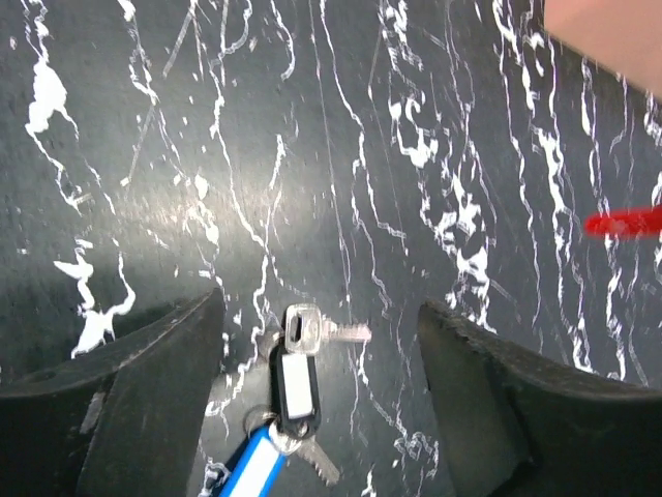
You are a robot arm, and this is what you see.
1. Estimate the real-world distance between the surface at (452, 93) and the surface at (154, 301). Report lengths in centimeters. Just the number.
21.8
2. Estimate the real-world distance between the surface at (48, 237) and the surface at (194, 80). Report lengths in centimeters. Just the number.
9.3
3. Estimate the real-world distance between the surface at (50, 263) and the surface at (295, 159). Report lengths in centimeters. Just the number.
11.9
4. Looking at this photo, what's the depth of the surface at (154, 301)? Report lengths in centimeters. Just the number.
17.7
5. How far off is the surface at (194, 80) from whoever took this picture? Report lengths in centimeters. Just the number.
18.8
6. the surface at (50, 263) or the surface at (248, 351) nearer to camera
surface at (50, 263)
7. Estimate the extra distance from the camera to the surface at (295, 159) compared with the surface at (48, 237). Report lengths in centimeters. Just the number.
5.0
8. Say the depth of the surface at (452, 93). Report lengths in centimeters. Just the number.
26.2
